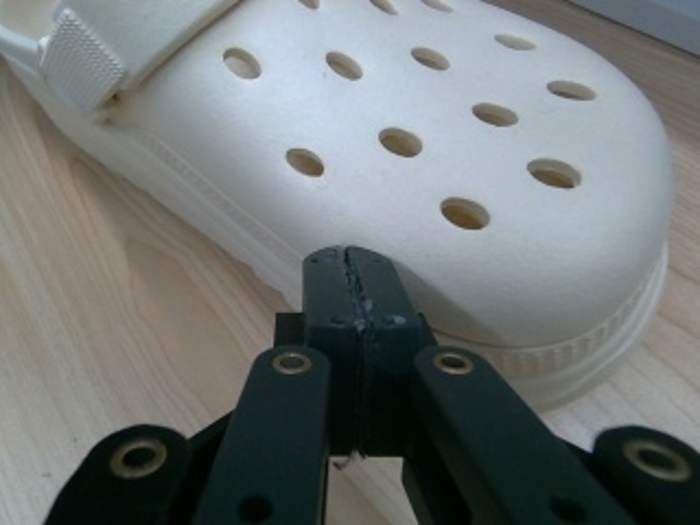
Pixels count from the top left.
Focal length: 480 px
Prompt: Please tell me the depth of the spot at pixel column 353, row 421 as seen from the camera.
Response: 79 mm

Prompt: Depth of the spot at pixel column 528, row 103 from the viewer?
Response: 123 mm

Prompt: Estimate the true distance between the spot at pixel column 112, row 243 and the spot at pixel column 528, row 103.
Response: 153 mm

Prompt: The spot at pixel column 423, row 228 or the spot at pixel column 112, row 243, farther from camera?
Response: The spot at pixel column 112, row 243

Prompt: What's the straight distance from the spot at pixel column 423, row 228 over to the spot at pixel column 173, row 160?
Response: 88 mm

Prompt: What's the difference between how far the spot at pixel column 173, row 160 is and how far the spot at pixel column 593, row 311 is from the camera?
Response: 49 mm

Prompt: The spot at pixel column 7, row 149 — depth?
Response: 212 mm

